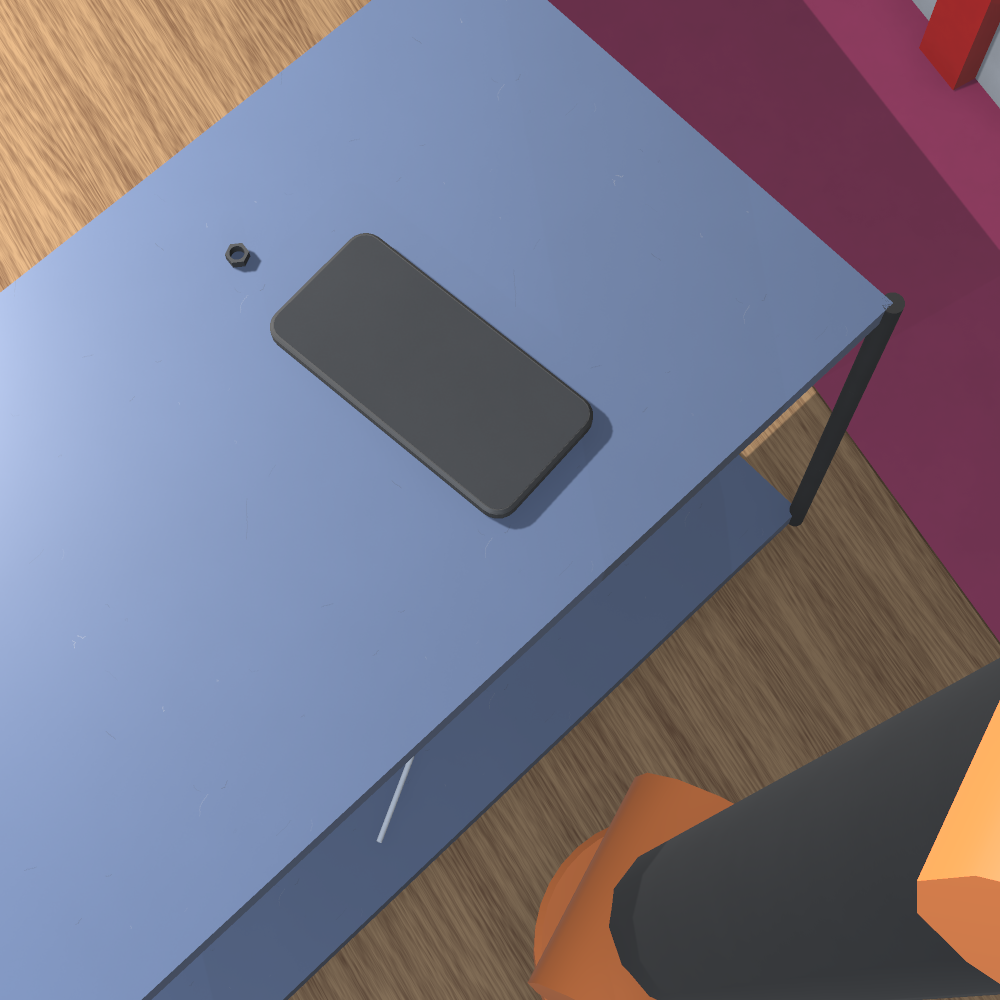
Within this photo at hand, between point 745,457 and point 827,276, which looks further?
point 745,457

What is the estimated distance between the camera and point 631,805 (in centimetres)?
89.9

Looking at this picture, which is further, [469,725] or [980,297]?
[980,297]

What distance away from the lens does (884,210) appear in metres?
1.96

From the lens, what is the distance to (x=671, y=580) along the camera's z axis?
1061 millimetres

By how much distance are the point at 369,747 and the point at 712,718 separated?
13.86 inches

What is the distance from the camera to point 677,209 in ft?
2.73

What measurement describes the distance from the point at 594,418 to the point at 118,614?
0.734 feet

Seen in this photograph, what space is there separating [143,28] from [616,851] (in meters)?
0.66

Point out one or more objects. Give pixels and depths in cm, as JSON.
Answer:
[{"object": "phone", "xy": [432, 374], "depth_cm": 79.4}]

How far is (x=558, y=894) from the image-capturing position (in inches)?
38.52

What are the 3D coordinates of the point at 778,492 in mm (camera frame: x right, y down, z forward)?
(168, -5, 1080)

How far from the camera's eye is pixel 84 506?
2.565 feet

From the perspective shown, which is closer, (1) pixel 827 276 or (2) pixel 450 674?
(2) pixel 450 674

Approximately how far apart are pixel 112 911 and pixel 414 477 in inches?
8.71

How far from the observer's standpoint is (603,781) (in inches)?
40.75

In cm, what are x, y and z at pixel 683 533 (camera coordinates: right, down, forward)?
(11.0, 2.0, 107.1)

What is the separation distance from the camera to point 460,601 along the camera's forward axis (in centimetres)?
76.7
